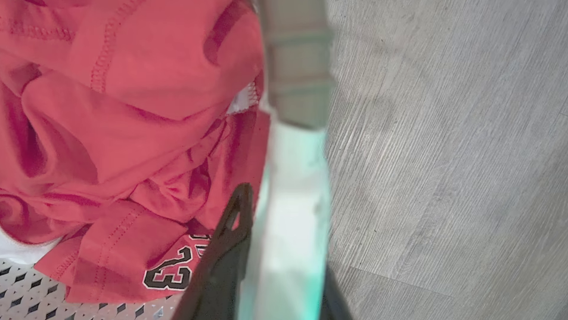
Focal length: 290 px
The camera is separated from the spot at 406,227 by 41.9 centimeters.
Of the spot at 13,180 and the spot at 468,36, the lower depth value goes to the spot at 13,180.
The spot at 24,240 has a depth from the camera of 17.4 centimeters.
Out of the spot at 86,38 and the spot at 31,192, closest to the camera is the spot at 86,38.
The spot at 57,210 sits 17.0 centimeters from the camera.
